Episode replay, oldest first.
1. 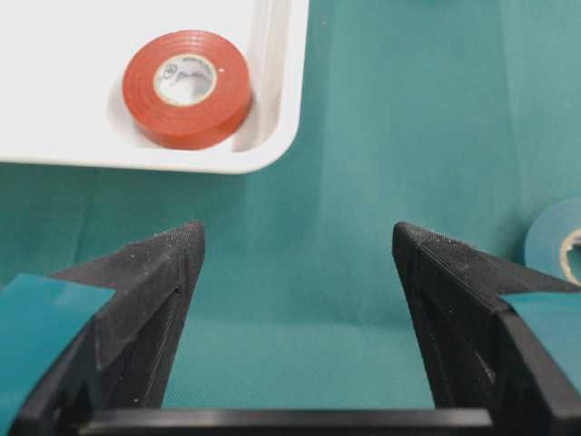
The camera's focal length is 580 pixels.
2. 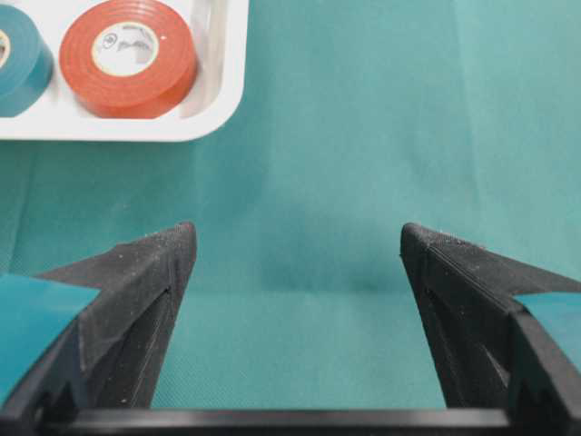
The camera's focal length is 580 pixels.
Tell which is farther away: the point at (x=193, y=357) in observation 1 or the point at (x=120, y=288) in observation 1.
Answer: The point at (x=193, y=357) in observation 1
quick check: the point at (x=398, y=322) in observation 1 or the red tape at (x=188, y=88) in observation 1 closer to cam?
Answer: The point at (x=398, y=322) in observation 1
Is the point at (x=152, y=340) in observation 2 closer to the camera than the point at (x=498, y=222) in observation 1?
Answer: Yes
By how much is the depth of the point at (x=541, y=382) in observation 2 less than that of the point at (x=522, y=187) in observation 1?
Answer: 22.4 cm
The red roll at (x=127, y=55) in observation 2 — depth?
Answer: Approximately 33.4 cm
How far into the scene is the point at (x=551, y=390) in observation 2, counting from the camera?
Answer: Approximately 8.8 cm
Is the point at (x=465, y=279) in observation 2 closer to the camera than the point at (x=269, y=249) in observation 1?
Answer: Yes
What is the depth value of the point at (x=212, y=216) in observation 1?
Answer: Approximately 31.3 cm
